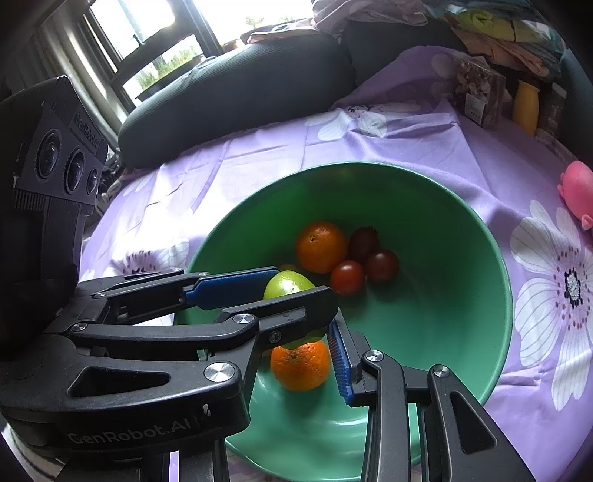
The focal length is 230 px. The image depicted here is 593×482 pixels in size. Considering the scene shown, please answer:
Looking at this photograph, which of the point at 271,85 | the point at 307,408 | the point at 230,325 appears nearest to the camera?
the point at 230,325

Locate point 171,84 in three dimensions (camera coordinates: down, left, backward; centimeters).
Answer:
(-49.9, 36.4, -45.7)

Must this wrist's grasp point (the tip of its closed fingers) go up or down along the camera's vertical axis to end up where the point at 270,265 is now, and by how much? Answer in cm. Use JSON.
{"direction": "up", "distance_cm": 2.7}

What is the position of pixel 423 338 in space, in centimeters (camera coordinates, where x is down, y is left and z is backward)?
(6.1, -9.3, -13.9)

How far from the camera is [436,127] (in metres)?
0.24

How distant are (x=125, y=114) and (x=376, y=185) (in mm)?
1540

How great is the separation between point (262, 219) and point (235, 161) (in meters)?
0.24

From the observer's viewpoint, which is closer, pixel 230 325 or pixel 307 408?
pixel 230 325

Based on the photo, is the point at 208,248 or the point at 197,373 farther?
the point at 208,248

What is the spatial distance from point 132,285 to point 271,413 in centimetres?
12.5

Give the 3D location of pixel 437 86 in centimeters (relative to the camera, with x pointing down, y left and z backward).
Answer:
(-33.0, -27.9, -29.1)

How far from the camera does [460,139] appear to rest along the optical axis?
21.7cm

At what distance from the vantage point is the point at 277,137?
37.6 cm

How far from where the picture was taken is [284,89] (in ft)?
1.30

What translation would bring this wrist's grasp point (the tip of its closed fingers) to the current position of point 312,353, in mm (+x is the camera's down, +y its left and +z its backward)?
(26, -10, -6)

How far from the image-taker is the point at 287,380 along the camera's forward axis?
5.19 inches

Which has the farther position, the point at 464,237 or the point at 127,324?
the point at 464,237

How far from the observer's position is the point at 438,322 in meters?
0.14

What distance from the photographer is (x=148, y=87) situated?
34.18 inches

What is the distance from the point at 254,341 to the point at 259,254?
13.5cm

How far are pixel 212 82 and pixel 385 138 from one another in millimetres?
419

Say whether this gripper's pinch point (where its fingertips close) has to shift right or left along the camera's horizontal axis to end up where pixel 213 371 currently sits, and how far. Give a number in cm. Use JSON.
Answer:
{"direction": "left", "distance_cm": 2.0}

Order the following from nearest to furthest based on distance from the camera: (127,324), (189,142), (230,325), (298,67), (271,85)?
(230,325) → (127,324) → (298,67) → (271,85) → (189,142)

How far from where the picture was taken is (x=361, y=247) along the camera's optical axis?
7.20 inches

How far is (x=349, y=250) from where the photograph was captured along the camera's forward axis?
0.19m

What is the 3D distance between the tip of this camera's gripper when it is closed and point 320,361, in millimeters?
34

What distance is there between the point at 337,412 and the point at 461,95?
0.51 meters
